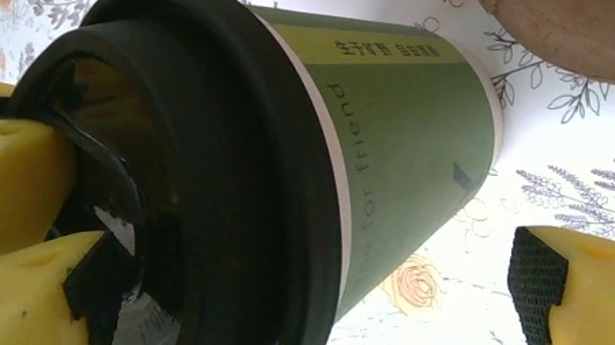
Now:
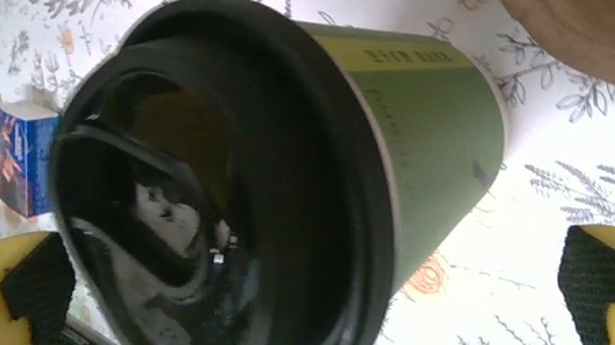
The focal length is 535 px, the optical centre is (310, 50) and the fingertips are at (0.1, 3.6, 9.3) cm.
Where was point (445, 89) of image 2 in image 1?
[426, 86]
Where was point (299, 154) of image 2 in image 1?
[232, 154]
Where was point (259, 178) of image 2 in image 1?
[185, 179]
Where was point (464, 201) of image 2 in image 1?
[442, 208]
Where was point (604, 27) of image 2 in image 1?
[585, 19]
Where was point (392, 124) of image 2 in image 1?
[351, 123]
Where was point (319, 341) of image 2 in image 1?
out of view
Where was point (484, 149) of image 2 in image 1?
[469, 152]
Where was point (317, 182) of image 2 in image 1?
[252, 183]
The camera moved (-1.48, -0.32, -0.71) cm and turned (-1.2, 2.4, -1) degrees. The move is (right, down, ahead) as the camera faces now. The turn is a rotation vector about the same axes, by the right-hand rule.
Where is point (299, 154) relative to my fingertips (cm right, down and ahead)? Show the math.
Same point in image 1: (232, 154)
Lens distortion: small
With the camera's turn undone = (232, 154) rotated by (1.2, -2.4, 1) degrees = (208, 142)
Parallax in x = 208 − 299 = -91 px
Pixels from centre = 208 − 310 = -102 px
Depth = (focal length × move right − pixels from centre × move ahead) ÷ parallax = (535 × (-1.48) − (-102) × (-0.71)) ÷ (-91) = (-791.8 − 72.42) ÷ (-91) = -864.22 ÷ (-91) = 9.5 cm
Right of the camera = (x − centre x) × depth ÷ focal length = (299 − 310) × 9.5 ÷ 535 = -0.2 cm
Down from the camera = (y − centre y) × depth ÷ focal length = (154 − 50) × 9.5 ÷ 535 = 1.8 cm
From the fingertips = (right, down, depth) − fingertips = (-0.2, 1.8, 9.5) − (0.1, 3.6, 9.3) = (-0.3, -1.8, 0.2) cm
Between the fingers? maybe
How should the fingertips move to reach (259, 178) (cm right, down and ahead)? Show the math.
Same point in image 1: (185, 179)
Lens distortion: small
With the camera's turn undone = (185, 179) rotated by (1.2, -2.4, 1) degrees = (160, 166)
Parallax in x = 160 − 259 = -99 px
Pixels from centre = 160 − 310 = -150 px
Depth = (focal length × move right − pixels from centre × move ahead) ÷ parallax = (535 × (-1.48) − (-150) × (-0.71)) ÷ (-99) = (-791.8 − 106.5) ÷ (-99) = -898.3 ÷ (-99) = 9.1 cm
Right of the camera = (x − centre x) × depth ÷ focal length = (259 − 310) × 9.1 ÷ 535 = -0.9 cm
Down from the camera = (y − centre y) × depth ÷ focal length = (178 − 50) × 9.1 ÷ 535 = 2.2 cm
From the fingertips = (right, down, depth) − fingertips = (-0.9, 2.2, 9.1) − (0.1, 3.6, 9.3) = (-1.0, -1.4, -0.2) cm
Between the fingers? maybe
